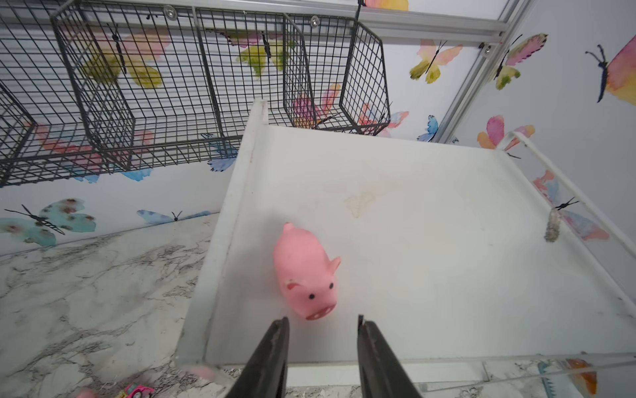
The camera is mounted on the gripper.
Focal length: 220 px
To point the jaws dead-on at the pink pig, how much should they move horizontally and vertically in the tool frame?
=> Left by 0.8 centimetres; up by 0.9 centimetres
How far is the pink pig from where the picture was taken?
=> 11.2 centimetres
